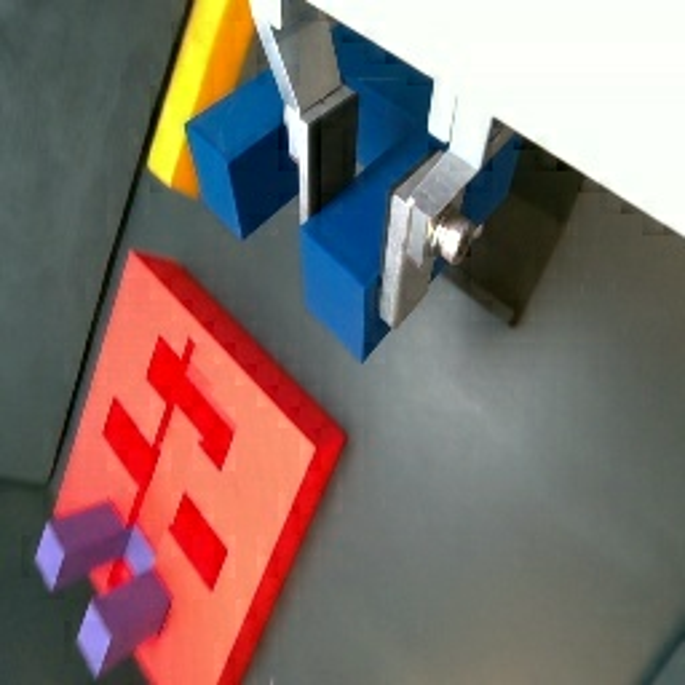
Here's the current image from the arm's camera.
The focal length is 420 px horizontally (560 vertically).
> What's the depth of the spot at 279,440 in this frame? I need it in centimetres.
30.5 cm
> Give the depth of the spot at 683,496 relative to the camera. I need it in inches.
9.4 in
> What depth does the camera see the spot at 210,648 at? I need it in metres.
0.334 m
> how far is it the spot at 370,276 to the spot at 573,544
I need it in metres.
0.219 m
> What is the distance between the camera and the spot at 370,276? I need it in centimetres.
14.0 cm
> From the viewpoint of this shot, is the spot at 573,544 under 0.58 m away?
Yep
